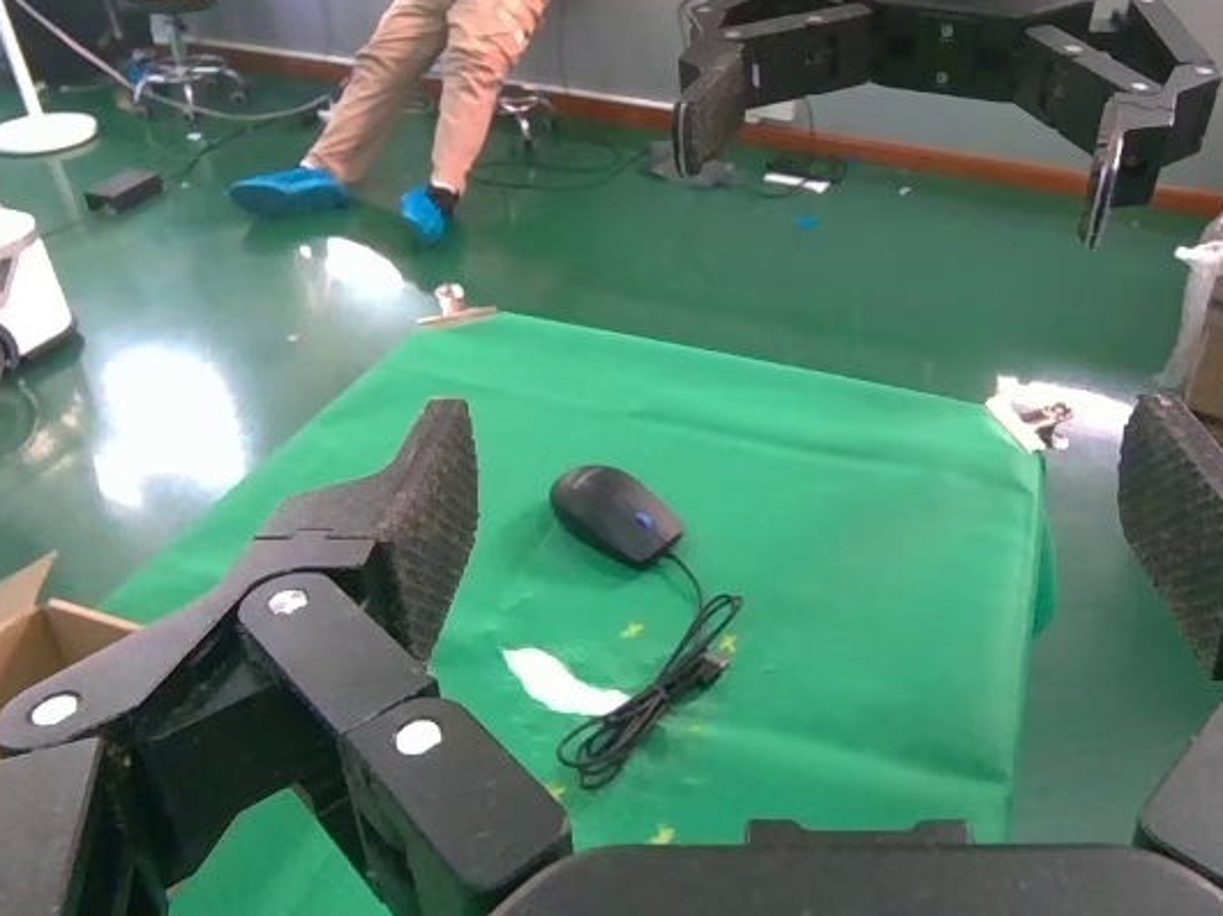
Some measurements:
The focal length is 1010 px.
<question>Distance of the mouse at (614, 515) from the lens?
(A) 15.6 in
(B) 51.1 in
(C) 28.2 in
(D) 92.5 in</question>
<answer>C</answer>
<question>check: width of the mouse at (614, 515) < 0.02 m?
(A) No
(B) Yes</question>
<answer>A</answer>
